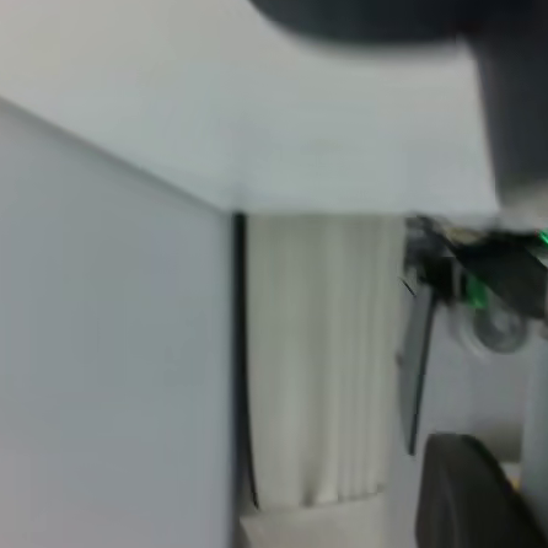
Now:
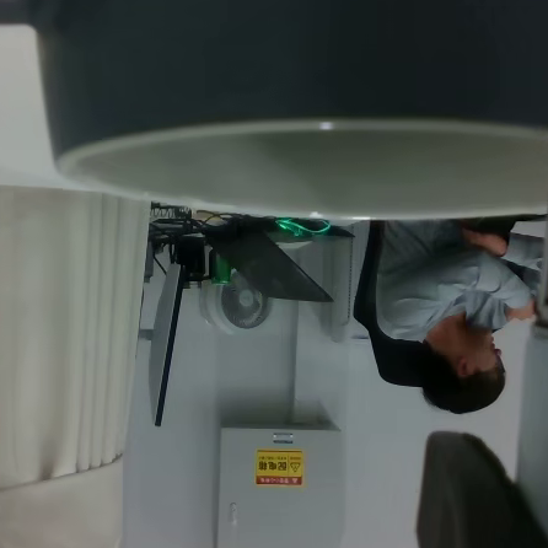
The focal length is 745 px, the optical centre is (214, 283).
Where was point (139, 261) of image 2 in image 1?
[394, 286]
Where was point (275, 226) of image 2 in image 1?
[539, 241]
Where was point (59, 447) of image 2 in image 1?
[321, 474]
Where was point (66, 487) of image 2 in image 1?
[329, 517]
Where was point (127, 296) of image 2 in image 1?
[384, 321]
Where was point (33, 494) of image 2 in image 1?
[298, 521]
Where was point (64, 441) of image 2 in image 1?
[326, 469]
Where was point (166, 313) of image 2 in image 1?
[415, 338]
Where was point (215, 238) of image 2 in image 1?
[466, 257]
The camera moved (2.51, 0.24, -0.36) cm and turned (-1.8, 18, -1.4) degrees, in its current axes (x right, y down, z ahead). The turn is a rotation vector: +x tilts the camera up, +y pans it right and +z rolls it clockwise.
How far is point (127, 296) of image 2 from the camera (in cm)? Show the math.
Match in image 1: (384, 321)
Lens distortion: small
Corrected for the turn = (384, 321) rotated by (1.8, -18, 1.4) degrees = (146, 298)
Disparity in x = 146 - 127 = 19 px
Pixels from centre = 146 - 214 = -68 px
Depth = (focal length * move right - pixels from centre * move ahead) / disparity = (745 * 2.51 - (-68) * (-0.36)) / 19 = (1869.95 - 24.48) / 19 = 1845.47 / 19 = 97.1 cm
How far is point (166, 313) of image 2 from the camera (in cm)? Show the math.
Match in image 1: (415, 338)
Lens distortion: small
Corrected for the turn = (415, 338) rotated by (1.8, -18, 1.4) degrees = (175, 315)
Disparity in x = 175 - 166 = 9 px, too small to triangulate
Depth by eye: about 217.2 cm
